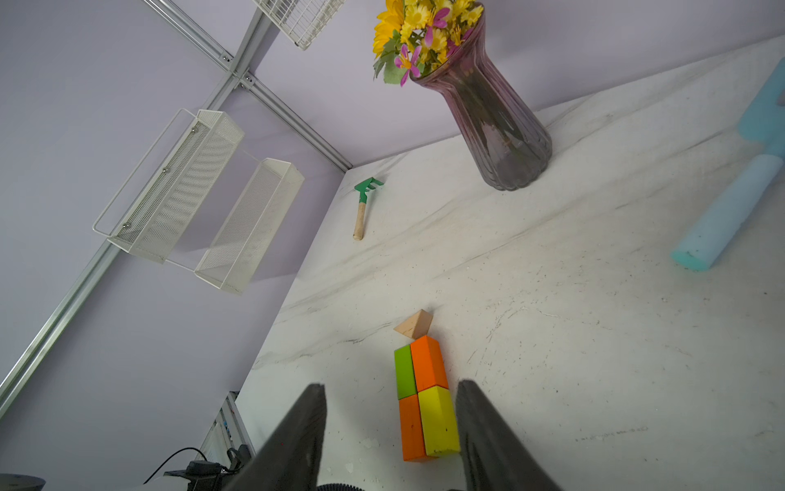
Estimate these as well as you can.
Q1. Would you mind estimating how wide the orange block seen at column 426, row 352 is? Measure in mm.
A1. Roughly 39 mm.

